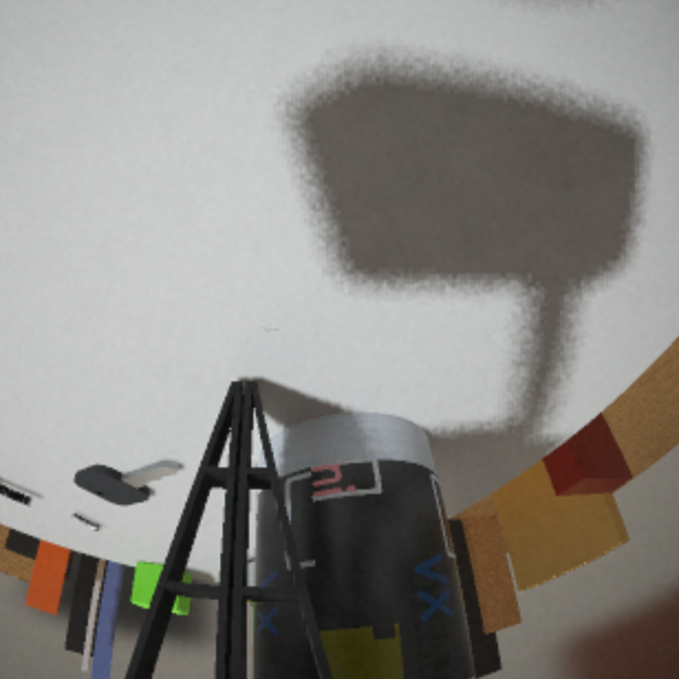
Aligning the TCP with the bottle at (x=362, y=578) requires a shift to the right.
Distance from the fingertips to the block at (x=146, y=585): twenty-four centimetres.
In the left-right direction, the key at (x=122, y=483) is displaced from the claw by five centimetres left.
